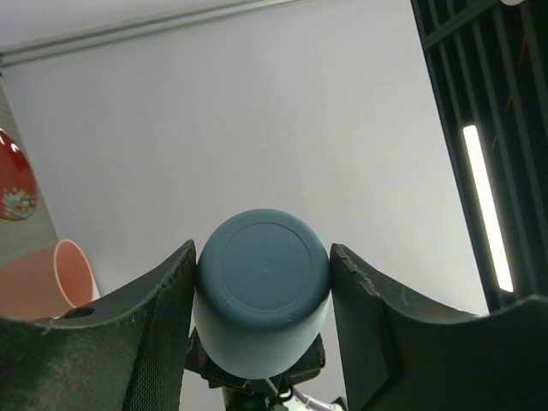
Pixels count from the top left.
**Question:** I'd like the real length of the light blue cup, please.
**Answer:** 80 mm

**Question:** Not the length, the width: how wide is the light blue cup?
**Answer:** 51 mm

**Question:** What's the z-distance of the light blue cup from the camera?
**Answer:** 130 mm

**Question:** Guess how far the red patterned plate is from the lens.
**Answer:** 492 mm

